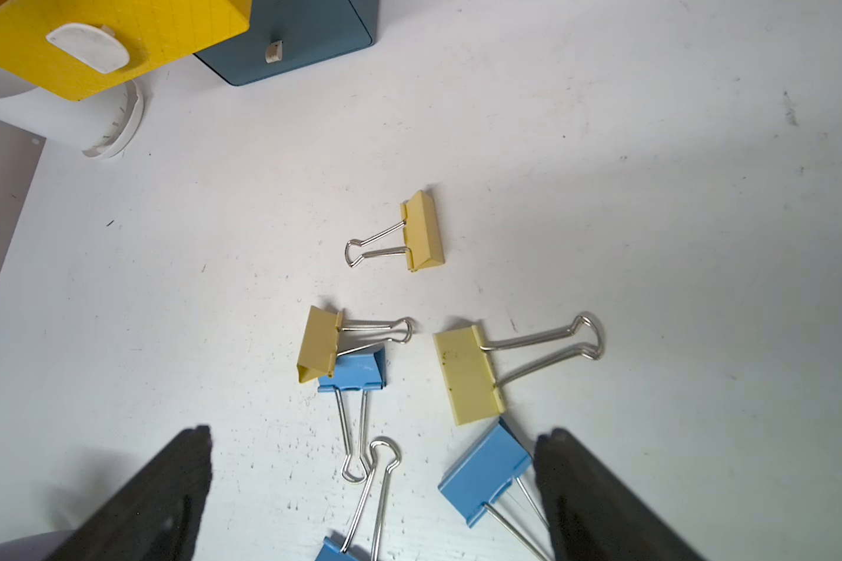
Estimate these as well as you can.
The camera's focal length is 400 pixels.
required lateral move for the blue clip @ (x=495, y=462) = Right
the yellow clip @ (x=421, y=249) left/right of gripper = Right
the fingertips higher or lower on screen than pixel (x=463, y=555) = Higher
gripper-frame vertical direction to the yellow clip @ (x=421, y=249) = Down
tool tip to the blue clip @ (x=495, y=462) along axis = 8.2 cm
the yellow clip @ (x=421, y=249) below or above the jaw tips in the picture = Above
